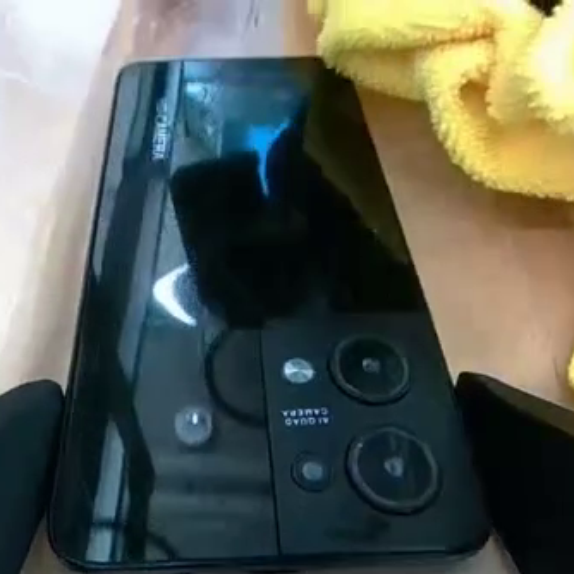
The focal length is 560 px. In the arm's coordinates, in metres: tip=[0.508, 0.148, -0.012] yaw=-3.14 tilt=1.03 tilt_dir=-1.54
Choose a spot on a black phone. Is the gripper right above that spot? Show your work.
Black phone: at (251, 310)
Spot straight below the gripper: (275, 404)
Offset right in the picture ≈ -0.004 m
Offset up in the picture ≈ 0.010 m
Picture right, in the arm's axes = (cos(yaw), sin(yaw)) = (cos(-3.14), sin(-3.14)) = (-1.000, -0.002)
Picture up, in the arm's axes = (-sin(yaw), cos(yaw)) = (0.002, -1.000)
Move = offset right × picture right + offset up × picture up = -0.004 × (-1.000, -0.002) + 0.010 × (0.002, -1.000) = (0.004, -0.010) m
Target = tip + move = (0.508, 0.148) + (0.004, -0.010) = (0.512, 0.138) m
Length of the move = √(0.004² + (-0.010)²) = 0.011 m
Lined up (within 0.02 m)? 0.011 < 0.02, so yes
